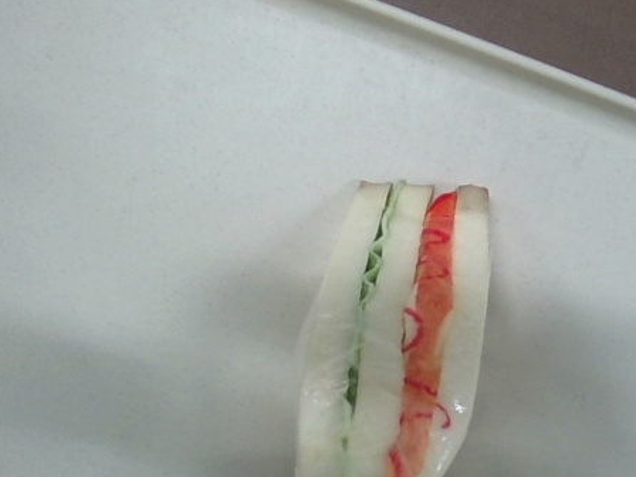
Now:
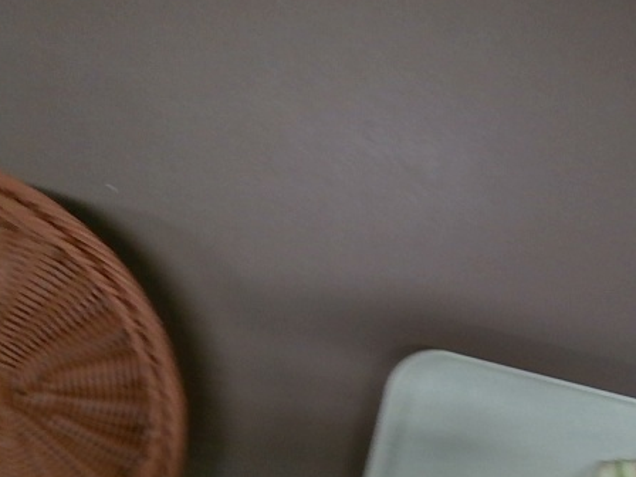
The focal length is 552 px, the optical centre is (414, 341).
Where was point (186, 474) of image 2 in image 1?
out of view
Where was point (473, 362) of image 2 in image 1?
out of view
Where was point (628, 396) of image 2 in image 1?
[413, 42]
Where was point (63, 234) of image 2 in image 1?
out of view
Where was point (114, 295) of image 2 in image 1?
out of view
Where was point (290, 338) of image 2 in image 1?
out of view
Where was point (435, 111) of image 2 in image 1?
out of view
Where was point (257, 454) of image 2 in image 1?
out of view
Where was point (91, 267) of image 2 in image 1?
out of view
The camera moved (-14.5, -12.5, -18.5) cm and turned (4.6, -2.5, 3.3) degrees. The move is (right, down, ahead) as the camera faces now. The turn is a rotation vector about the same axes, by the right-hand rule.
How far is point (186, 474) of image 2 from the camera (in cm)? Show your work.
Same point in image 1: out of view, so can't triangulate
Estimated depth ≈ 39.5 cm
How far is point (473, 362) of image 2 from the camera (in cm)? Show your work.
Same point in image 1: out of view, so can't triangulate
Estimated depth ≈ 37.5 cm
